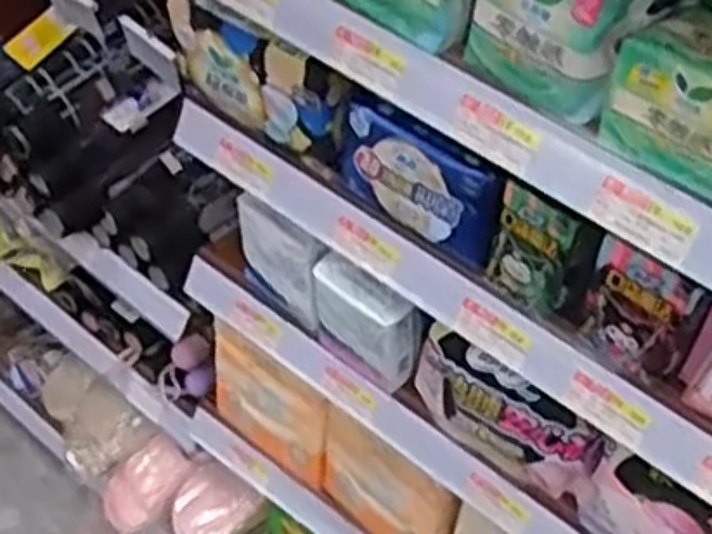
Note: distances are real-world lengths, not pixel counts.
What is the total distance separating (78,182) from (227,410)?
32.0 centimetres

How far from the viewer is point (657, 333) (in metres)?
0.721

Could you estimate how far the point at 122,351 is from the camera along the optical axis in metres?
1.444

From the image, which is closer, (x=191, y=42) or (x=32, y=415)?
(x=191, y=42)

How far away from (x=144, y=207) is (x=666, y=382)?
26.12 inches

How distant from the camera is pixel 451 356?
2.884ft

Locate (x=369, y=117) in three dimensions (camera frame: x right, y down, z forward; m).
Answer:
(0.011, -0.114, 0.808)

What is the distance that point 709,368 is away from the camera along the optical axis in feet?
2.316

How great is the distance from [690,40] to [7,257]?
3.963 feet

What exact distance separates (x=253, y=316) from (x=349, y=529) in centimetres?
29.4

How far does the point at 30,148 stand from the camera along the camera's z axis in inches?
48.43

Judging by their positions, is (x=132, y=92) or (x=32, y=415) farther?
(x=32, y=415)

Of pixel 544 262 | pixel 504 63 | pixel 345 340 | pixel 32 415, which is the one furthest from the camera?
pixel 32 415

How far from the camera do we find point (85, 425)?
66.39 inches

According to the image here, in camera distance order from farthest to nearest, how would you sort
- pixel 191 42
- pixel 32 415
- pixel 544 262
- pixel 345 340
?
pixel 32 415
pixel 345 340
pixel 191 42
pixel 544 262

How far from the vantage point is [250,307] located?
1.068 m

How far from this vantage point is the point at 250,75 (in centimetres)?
86.9

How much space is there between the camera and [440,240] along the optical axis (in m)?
0.825

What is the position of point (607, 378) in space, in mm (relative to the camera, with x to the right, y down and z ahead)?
(180, 80, 756)

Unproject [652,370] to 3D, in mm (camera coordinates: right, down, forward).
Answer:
(208, 72, 739)

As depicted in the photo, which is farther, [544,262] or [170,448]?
[170,448]

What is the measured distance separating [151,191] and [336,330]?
322 mm

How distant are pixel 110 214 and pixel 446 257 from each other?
52.9 cm
